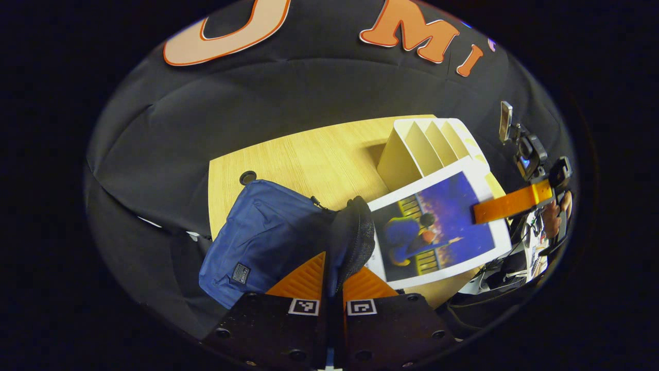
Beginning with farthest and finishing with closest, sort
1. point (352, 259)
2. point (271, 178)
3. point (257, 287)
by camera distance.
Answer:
point (271, 178), point (257, 287), point (352, 259)

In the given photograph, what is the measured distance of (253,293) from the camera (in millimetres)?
64

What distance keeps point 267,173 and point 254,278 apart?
1.102 ft

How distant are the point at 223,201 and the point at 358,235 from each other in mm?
448

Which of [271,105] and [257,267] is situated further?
[271,105]

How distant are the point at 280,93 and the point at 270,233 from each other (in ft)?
1.254

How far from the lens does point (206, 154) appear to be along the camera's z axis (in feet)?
1.392

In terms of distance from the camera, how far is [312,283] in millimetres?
89

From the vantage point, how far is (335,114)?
0.518 meters

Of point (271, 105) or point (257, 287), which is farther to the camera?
point (271, 105)

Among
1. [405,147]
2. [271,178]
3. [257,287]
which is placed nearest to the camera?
[257,287]

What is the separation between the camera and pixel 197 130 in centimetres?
31.3

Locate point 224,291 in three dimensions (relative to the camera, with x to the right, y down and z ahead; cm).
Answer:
(-19.4, 21.2, 20.3)

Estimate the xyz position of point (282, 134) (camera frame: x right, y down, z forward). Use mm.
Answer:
(-164, -223, 529)

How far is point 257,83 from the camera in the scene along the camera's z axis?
28.2cm

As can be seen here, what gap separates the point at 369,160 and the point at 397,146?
0.539ft

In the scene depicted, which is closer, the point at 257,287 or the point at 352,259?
the point at 352,259

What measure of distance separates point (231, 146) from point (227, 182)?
0.138m

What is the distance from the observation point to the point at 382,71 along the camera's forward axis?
0.348m

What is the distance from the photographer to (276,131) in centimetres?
49.8

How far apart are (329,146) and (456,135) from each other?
436 millimetres

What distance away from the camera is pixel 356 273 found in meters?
0.104

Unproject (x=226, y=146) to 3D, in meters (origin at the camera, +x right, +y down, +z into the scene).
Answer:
(-0.340, -0.166, 0.449)
